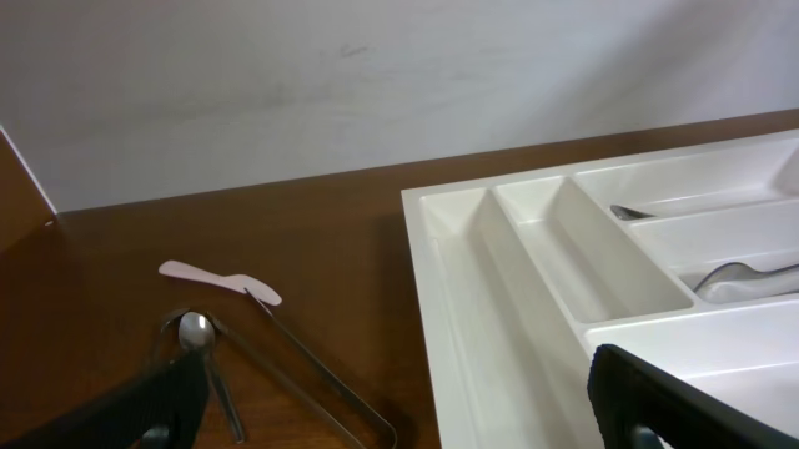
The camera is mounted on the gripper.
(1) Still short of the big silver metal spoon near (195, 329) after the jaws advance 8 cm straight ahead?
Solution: yes
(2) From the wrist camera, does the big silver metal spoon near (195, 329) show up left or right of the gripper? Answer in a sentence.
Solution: To center on the big silver metal spoon near (195, 329), the arm must translate left.
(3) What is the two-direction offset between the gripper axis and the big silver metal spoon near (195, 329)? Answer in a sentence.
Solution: The sideways and vertical offset from the gripper's axis to the big silver metal spoon near (195, 329) is 17.5 cm left and 15.8 cm down.
